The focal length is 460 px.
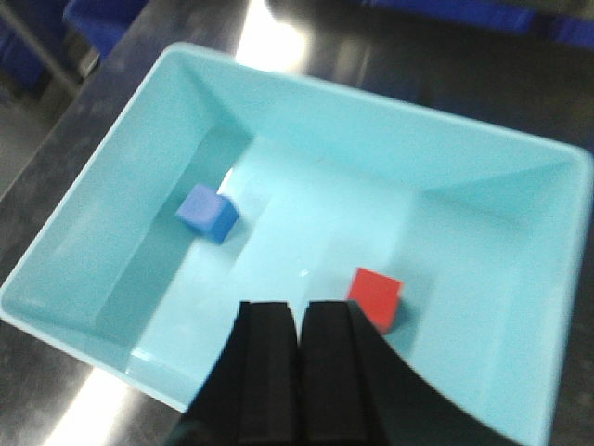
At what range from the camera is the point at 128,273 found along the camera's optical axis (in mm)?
408

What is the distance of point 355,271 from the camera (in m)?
0.391

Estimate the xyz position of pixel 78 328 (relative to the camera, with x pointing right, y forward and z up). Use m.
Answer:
(-0.176, 0.372, -0.098)

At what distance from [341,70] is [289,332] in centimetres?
43.9

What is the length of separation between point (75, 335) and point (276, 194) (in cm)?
20.1

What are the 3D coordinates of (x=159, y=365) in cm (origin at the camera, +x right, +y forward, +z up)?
(-11.1, 37.2, -12.8)

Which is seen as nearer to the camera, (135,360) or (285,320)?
(285,320)

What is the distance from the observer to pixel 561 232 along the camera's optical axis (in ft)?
0.991

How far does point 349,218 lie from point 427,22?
0.263 m

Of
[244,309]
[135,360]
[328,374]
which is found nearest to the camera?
[328,374]

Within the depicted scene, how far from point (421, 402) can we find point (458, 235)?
0.343 metres

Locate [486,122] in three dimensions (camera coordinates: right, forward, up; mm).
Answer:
(186, 452, 83)

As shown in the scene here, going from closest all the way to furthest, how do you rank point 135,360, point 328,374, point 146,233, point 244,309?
1. point 328,374
2. point 244,309
3. point 135,360
4. point 146,233

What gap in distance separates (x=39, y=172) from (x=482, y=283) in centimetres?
43.6

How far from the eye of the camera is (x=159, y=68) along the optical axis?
37.5 cm

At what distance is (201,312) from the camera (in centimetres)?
38.8

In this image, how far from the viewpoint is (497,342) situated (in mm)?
355

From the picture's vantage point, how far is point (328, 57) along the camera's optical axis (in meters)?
0.511

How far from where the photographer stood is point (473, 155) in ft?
1.148

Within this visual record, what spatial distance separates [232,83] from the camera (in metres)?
0.398

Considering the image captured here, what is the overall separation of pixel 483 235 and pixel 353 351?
0.336 meters

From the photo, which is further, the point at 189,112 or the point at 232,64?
the point at 189,112

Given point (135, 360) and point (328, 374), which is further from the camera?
point (135, 360)
